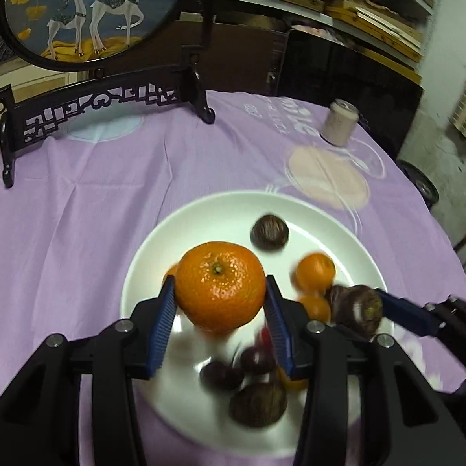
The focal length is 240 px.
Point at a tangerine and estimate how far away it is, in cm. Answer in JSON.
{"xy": [220, 284], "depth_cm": 10.0}
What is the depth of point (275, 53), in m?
0.917
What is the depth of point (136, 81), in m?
0.360
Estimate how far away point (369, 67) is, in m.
0.881
